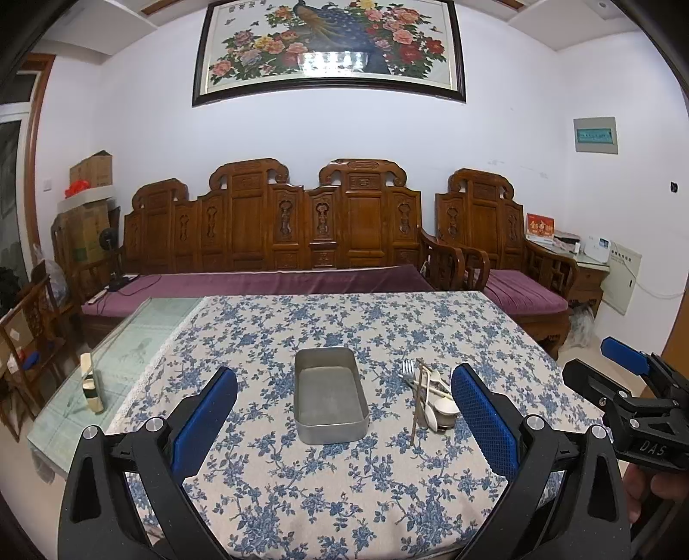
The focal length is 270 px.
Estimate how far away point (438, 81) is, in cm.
122.7
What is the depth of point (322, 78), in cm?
122.9
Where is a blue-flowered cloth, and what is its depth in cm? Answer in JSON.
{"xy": [267, 340], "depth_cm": 66.8}
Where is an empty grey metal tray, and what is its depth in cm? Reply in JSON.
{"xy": [330, 394], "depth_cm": 49.9}
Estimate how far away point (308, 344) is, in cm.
66.0
